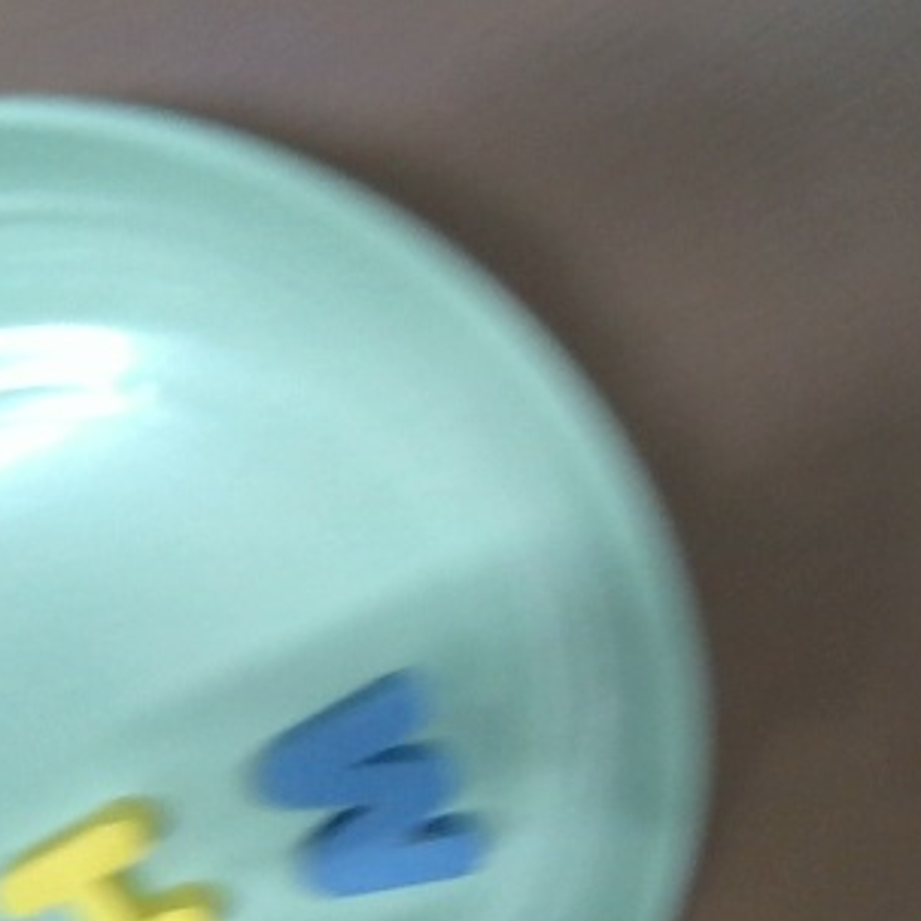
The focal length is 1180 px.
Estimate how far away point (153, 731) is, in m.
0.208
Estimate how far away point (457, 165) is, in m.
0.182
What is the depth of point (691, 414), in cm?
19.4
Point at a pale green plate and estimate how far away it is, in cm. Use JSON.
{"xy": [41, 496], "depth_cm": 19.5}
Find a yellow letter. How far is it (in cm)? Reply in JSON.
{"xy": [107, 901], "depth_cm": 21.2}
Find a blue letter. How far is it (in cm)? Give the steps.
Pixel: (378, 791)
Edges: (328, 708), (400, 889)
Apparent size = √((400 - 328)² + (889 - 708)²) = 195 px
Physical size ≈ 3.6 cm
Distance = focal length · physical size / apparent size = 1180 · 3.6 / 195 = 21.8 cm
